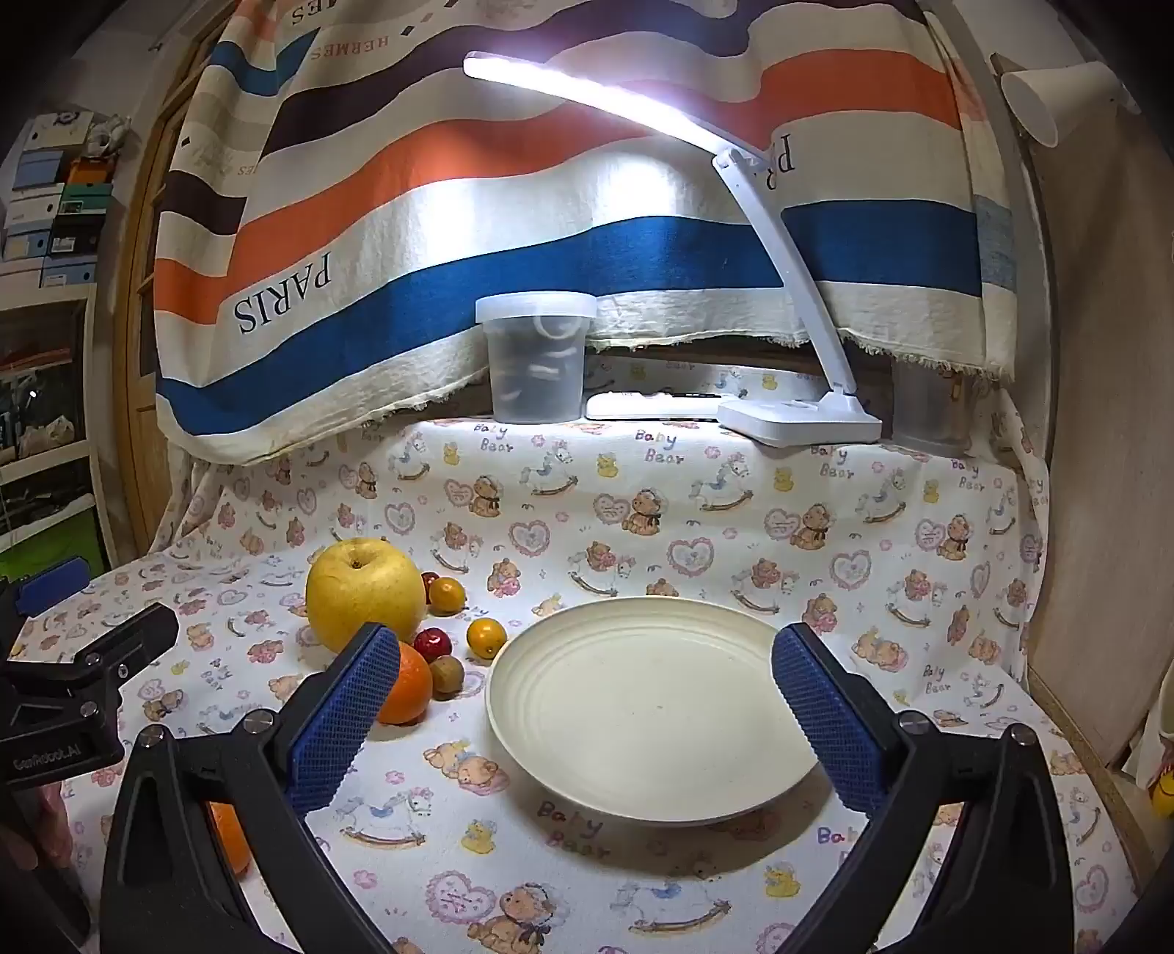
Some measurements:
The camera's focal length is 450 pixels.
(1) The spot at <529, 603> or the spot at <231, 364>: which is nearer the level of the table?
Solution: It's the spot at <529, 603>.
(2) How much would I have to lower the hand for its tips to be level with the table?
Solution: The tips are 11.8 centimetres up.
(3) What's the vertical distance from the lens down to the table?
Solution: The camera is at 19.0 centimetres.
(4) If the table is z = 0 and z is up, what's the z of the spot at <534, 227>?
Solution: It's 33.1 centimetres up.
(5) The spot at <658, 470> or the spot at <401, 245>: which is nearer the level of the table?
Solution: It's the spot at <658, 470>.
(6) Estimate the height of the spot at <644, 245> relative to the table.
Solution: It's 29.4 centimetres up.
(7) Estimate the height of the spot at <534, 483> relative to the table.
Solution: It's 9.7 centimetres up.
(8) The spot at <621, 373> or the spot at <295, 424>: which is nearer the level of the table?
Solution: It's the spot at <295, 424>.
